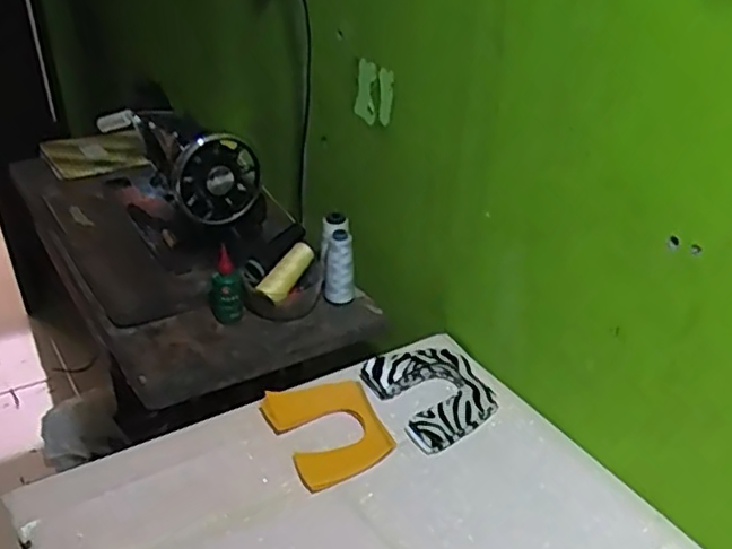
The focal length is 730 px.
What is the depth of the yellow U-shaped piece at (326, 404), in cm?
87.8
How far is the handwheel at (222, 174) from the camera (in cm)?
108.5
